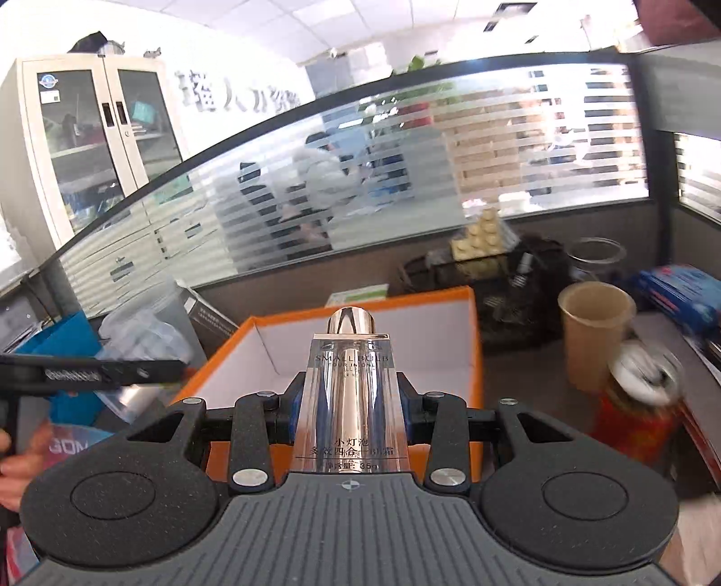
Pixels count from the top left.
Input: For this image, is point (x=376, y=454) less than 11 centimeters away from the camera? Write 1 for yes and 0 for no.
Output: 1
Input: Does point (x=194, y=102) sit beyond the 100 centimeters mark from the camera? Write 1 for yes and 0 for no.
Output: 1
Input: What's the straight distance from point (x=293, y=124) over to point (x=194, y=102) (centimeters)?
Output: Close to 217.0 centimeters.
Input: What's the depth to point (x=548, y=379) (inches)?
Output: It's 12.5 inches away.
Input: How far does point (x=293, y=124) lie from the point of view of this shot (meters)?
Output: Maybe 0.426 meters.
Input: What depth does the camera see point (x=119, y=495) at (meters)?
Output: It's roughly 0.043 meters from the lens.
